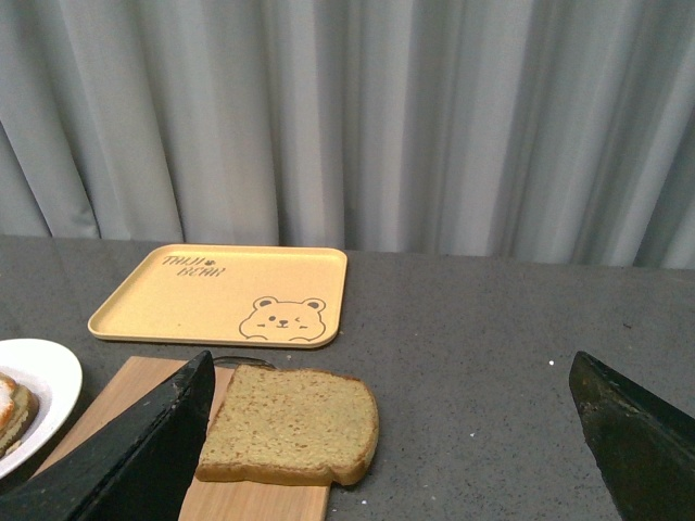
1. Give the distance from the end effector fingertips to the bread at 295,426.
around 31 cm
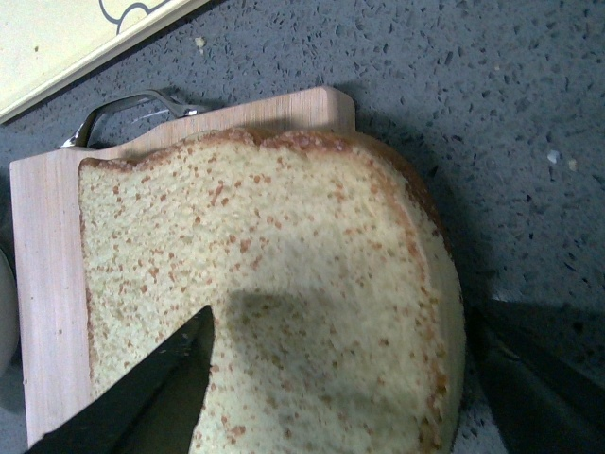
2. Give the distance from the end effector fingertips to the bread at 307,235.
around 2 cm
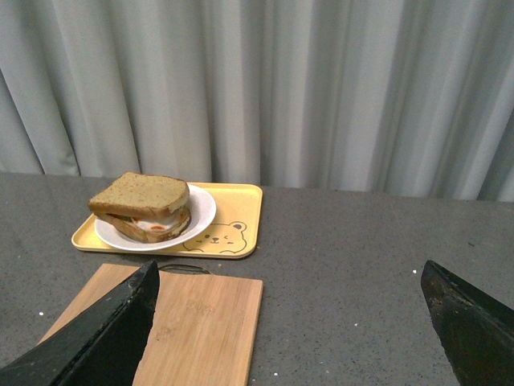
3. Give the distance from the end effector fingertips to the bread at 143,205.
around 43 cm
